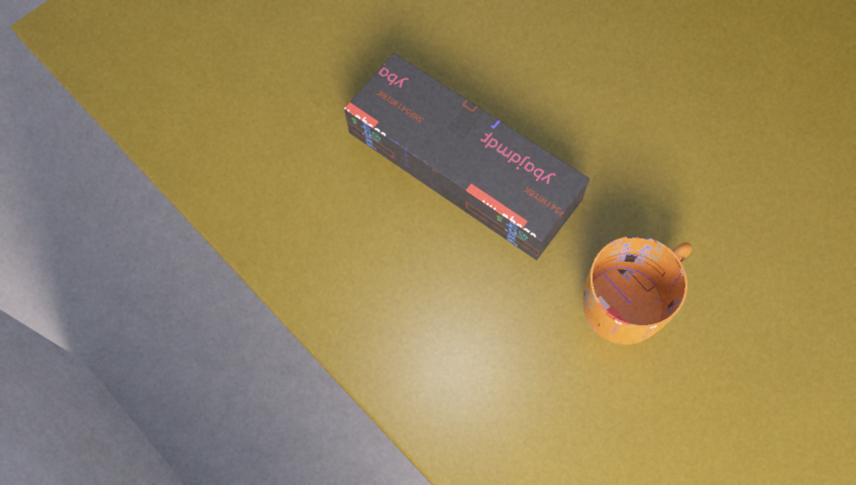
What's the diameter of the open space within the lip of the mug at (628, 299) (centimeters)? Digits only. 8.1
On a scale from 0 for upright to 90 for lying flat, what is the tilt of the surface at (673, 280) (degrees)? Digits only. 2
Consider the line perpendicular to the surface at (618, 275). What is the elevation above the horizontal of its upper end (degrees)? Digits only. 88
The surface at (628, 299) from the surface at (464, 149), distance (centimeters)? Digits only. 21.2
